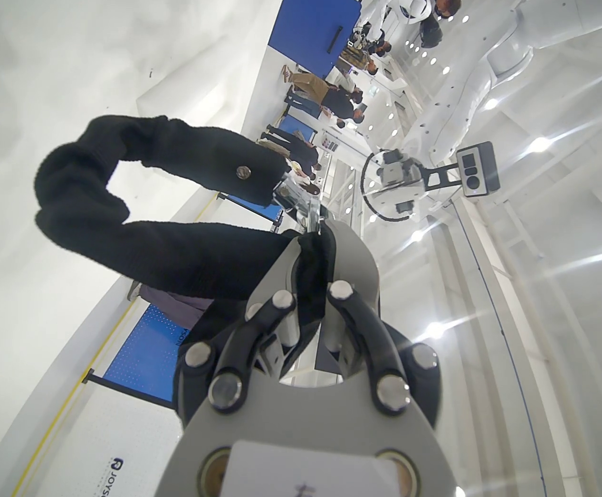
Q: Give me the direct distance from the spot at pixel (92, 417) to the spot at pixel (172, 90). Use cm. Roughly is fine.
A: 315 centimetres
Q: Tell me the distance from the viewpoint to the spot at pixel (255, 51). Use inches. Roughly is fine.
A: 22 inches
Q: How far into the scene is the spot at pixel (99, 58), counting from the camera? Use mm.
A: 203 millimetres
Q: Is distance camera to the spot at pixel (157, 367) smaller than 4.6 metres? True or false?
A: true
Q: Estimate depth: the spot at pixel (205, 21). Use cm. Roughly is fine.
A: 32 centimetres
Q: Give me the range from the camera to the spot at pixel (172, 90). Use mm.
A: 306 millimetres
